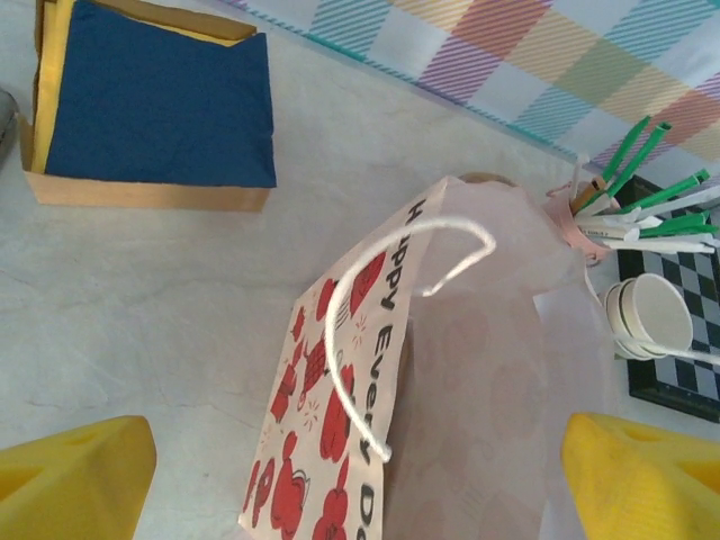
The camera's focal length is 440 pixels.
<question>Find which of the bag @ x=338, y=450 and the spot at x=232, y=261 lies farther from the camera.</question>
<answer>The spot at x=232, y=261 lies farther out.</answer>
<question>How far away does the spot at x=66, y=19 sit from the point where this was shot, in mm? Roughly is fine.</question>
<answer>Roughly 424 millimetres.</answer>
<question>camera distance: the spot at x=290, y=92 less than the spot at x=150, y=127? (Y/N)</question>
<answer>N</answer>
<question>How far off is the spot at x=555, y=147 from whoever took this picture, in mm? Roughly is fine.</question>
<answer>Estimated at 754 millimetres.</answer>
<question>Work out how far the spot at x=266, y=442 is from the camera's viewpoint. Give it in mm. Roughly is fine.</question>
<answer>Approximately 383 millimetres.</answer>
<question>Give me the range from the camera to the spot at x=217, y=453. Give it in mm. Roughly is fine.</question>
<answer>Roughly 386 millimetres from the viewpoint.</answer>
